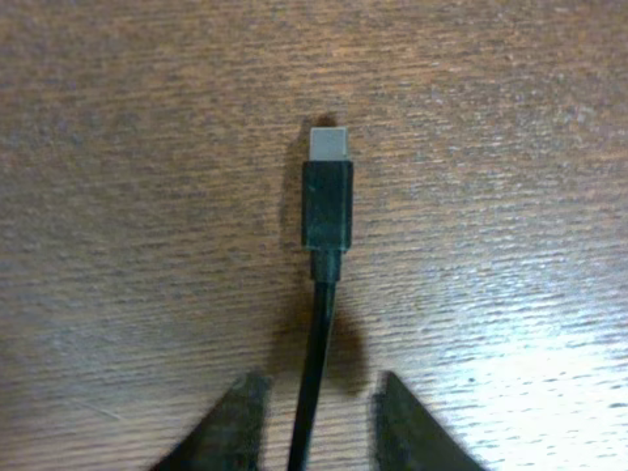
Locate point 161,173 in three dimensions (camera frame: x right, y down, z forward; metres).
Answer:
(-0.033, -0.013, 0.092)

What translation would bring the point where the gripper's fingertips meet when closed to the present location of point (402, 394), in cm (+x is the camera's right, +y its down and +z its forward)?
(1.4, -0.5, -1.6)

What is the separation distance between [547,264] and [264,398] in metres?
0.07

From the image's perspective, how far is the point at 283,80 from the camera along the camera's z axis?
0.09 m

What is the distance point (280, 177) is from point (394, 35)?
0.04 meters

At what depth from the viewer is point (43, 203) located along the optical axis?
0.302 ft

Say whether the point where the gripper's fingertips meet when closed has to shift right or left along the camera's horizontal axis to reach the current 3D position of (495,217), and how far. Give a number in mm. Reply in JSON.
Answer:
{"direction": "right", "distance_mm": 40}

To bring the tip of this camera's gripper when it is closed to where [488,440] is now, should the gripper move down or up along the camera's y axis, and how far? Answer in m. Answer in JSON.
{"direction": "down", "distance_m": 0.018}

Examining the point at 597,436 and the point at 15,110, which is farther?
the point at 597,436

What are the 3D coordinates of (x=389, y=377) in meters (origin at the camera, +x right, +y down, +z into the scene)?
(0.016, 0.029, 0.087)

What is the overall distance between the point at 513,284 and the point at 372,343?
0.04 metres

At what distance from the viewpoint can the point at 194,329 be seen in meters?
0.10

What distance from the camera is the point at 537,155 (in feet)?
0.31

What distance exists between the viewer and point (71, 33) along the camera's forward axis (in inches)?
3.39

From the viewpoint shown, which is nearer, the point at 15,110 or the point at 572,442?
the point at 15,110

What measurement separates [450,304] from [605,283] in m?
0.04

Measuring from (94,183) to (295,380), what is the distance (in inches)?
2.49

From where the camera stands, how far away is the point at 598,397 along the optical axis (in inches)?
4.18

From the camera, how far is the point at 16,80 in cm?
8.7

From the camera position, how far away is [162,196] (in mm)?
93

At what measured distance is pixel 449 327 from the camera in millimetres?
101

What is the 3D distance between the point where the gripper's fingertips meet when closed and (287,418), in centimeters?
1.6

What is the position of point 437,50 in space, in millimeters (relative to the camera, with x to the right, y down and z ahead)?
(26, -39, 90)

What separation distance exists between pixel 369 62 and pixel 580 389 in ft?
0.31
